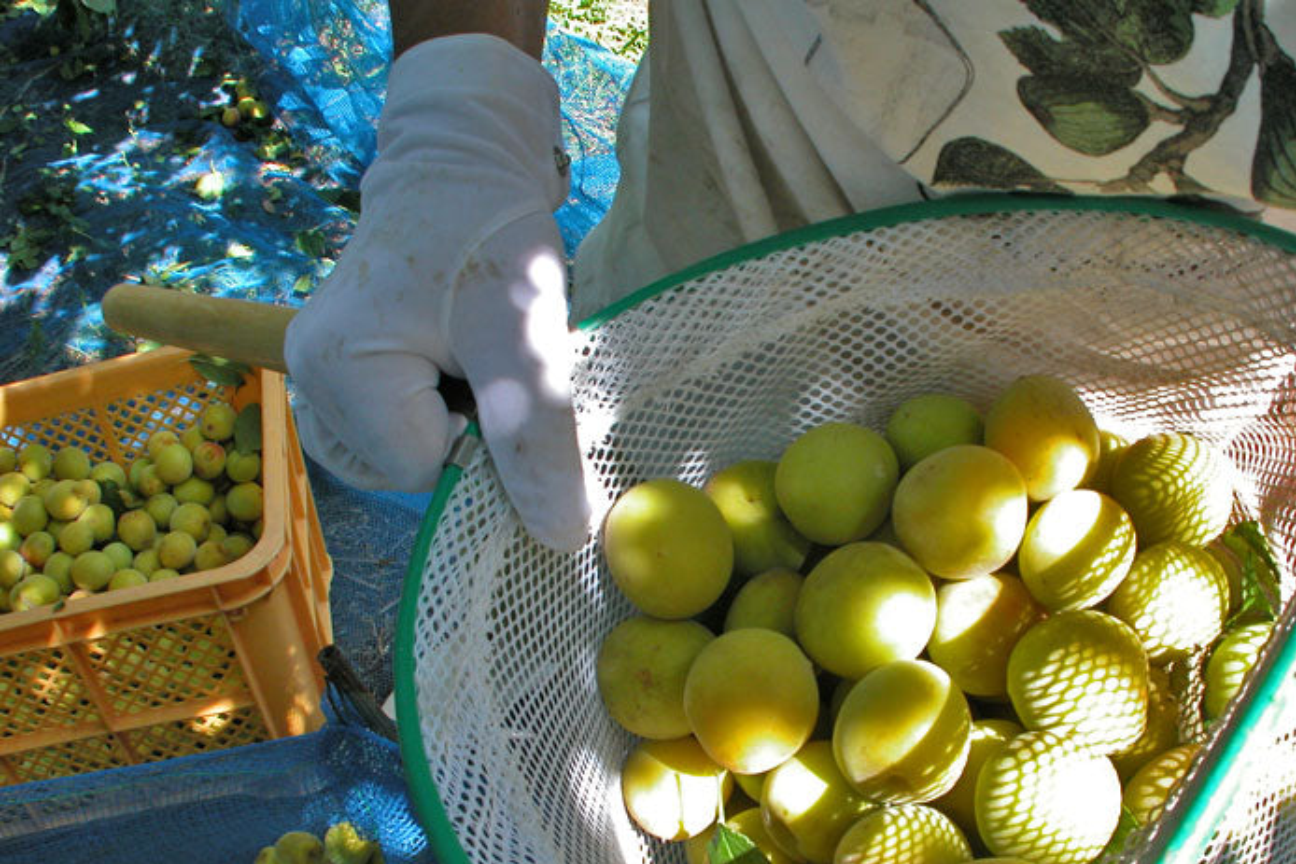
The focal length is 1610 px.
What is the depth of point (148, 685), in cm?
77.6
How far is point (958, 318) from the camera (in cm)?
64.6
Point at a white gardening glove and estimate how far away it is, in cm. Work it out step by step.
Pixel: (450, 290)
Edges: (428, 487), (465, 36)
Size in pixels = √((465 - 428)² + (487 - 36)²) = 453 px
Physical size ≈ 15.8 cm
Depth = focal length · physical size / size in pixels = 1610 · 15.8 / 453 = 56.2 cm
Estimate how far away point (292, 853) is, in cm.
71.8
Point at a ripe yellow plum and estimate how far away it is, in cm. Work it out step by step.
Pixel: (1048, 801)
Edges: (977, 782), (1119, 822)
Size in pixels = √((1119 - 977)² + (822 - 782)²) = 148 px
Physical size ≈ 4.9 cm
Depth = focal length · physical size / size in pixels = 1610 · 4.9 / 148 = 53.3 cm
